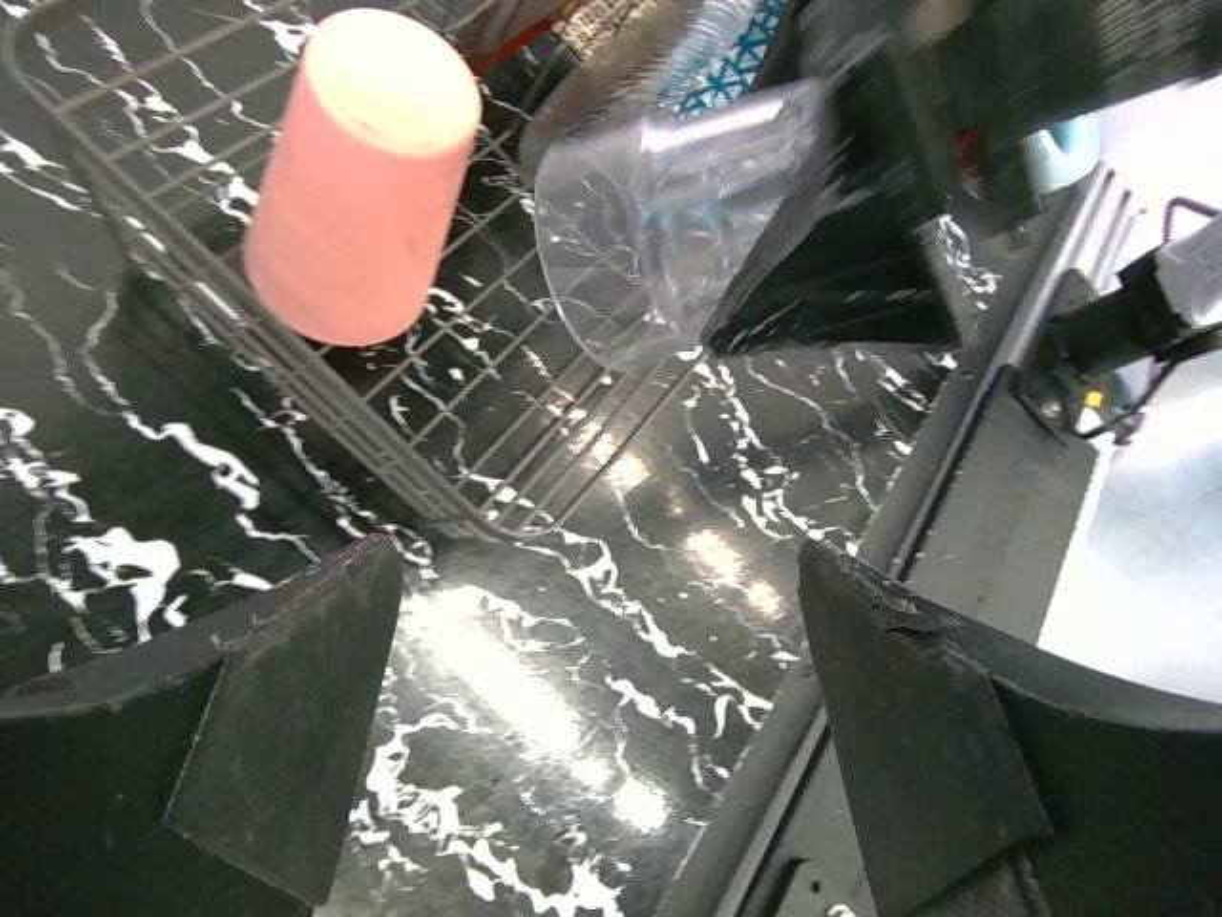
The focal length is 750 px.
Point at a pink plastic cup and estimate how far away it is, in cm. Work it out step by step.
Position in the image: (363, 182)
Edges: (272, 151), (454, 207)
Apparent span = √((454 − 272)² + (207 − 151)²) = 190 px
Real span ≈ 7.0 cm
Distance = focal length × real span / apparent span = 750 × 7.0 / 190 = 27.6 cm
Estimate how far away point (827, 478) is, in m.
0.50
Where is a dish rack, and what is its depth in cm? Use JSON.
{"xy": [476, 383], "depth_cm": 40.5}
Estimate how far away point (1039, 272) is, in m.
0.70
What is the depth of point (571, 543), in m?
0.40
